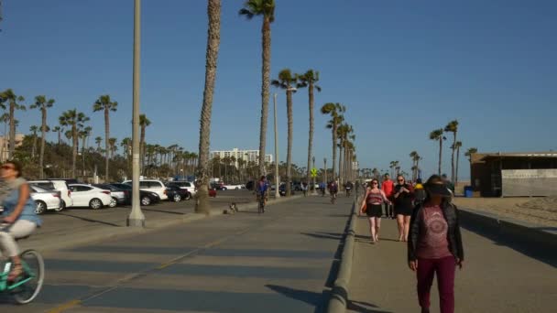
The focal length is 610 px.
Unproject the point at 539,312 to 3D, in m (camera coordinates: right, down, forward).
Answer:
(3.17, 1.90, 7.41)

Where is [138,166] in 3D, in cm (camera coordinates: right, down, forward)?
(-446, 31, 1948)

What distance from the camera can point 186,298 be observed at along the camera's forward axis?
8086 mm

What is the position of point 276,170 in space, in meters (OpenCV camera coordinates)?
(-0.19, 1.15, 49.59)

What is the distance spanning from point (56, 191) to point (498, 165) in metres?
43.3

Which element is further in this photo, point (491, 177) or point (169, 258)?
point (491, 177)

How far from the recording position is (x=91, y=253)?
1273 cm

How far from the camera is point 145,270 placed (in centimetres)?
1054

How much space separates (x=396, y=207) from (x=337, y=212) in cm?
1376

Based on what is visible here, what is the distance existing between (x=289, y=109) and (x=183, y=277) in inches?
2019

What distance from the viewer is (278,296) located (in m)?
8.46

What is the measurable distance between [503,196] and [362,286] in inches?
1844

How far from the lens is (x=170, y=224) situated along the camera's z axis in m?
21.1

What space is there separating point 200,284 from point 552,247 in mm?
8132

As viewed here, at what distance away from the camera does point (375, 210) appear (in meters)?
15.2

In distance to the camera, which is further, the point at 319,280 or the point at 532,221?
the point at 532,221

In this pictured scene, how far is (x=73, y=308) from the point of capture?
24.2 ft

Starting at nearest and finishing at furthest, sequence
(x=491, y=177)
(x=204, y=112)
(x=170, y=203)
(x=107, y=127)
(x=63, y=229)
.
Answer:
(x=63, y=229) < (x=204, y=112) < (x=170, y=203) < (x=491, y=177) < (x=107, y=127)

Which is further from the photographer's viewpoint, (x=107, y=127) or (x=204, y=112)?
(x=107, y=127)

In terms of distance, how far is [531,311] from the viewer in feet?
24.5

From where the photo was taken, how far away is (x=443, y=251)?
6262 millimetres

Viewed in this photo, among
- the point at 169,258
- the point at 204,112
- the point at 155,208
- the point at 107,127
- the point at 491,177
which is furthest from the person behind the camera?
the point at 107,127

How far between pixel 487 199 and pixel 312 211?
86.9 feet
